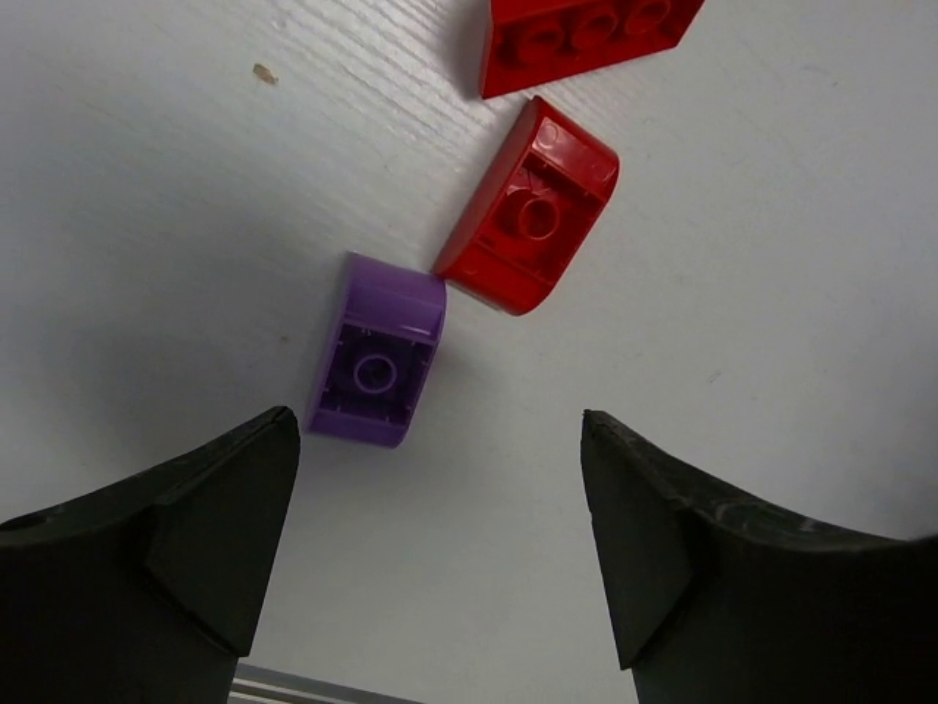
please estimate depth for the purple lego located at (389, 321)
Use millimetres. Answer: about 175 mm
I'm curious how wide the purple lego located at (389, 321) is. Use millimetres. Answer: about 32 mm
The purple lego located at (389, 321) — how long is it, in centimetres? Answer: about 5.7 cm
